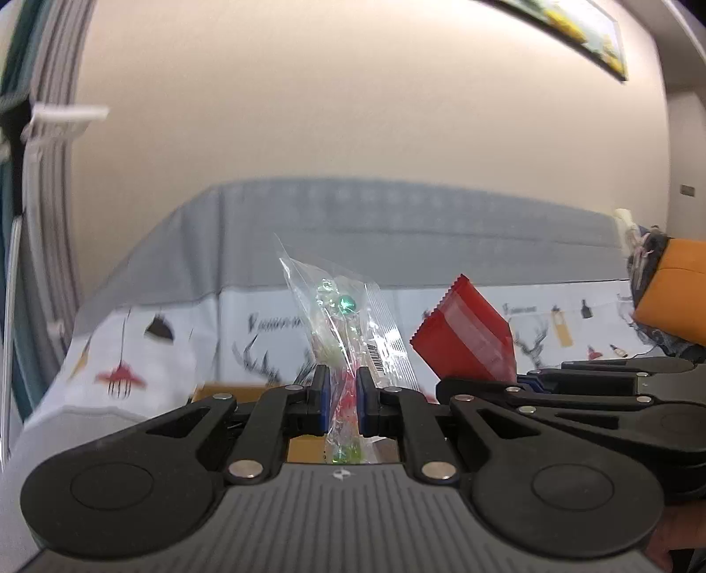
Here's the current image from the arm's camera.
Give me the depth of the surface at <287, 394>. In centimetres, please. 10.0
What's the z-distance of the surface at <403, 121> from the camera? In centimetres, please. 83.6
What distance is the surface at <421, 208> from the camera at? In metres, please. 0.776
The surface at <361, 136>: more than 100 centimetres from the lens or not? nope
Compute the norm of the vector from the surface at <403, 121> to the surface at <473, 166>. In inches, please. 10.0
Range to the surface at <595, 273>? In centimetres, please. 91.9
